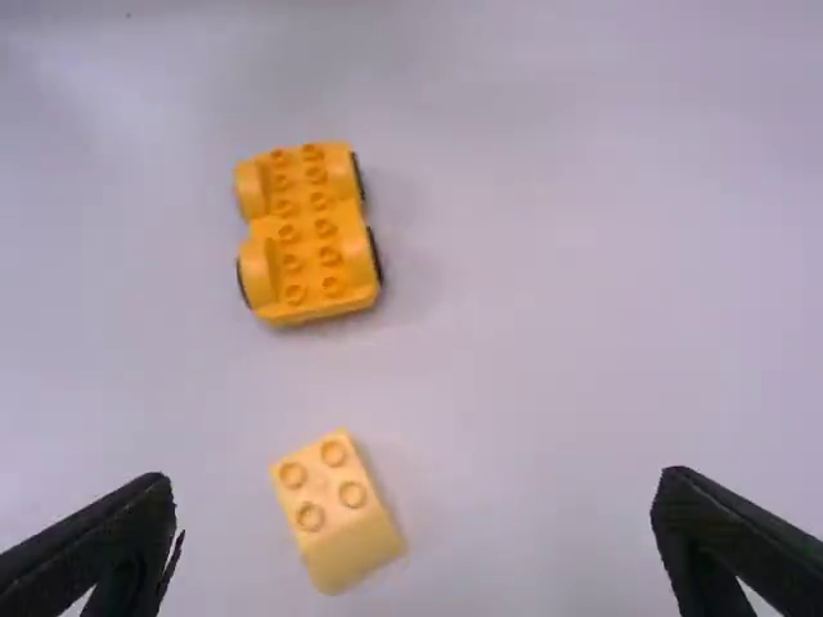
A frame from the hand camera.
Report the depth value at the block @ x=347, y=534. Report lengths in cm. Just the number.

17.5

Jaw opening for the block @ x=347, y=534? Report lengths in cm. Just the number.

3.2

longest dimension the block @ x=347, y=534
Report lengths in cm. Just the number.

5.0

